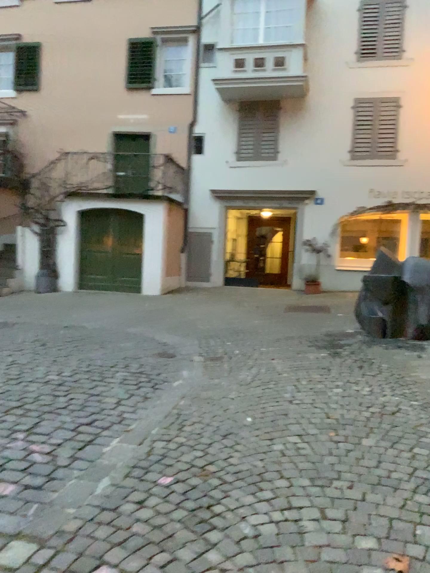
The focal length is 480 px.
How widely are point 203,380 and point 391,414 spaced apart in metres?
1.75

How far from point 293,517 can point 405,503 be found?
1.99ft

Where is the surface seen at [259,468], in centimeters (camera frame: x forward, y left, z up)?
(281, -27, -110)

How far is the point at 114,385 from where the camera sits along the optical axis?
14.4ft

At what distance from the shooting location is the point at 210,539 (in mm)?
2104

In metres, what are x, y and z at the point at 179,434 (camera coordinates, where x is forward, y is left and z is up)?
(3.31, 0.24, -1.07)

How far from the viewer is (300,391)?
14.0ft

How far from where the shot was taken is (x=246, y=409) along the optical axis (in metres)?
3.83

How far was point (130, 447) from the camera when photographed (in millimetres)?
3070

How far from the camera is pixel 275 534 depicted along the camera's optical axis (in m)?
2.14

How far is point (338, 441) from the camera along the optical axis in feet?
10.5

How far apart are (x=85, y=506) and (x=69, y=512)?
0.08 m

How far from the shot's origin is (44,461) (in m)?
2.85

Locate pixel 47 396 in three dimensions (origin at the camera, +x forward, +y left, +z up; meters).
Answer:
(3.98, 1.39, -0.96)

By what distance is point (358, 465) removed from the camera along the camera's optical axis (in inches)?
112
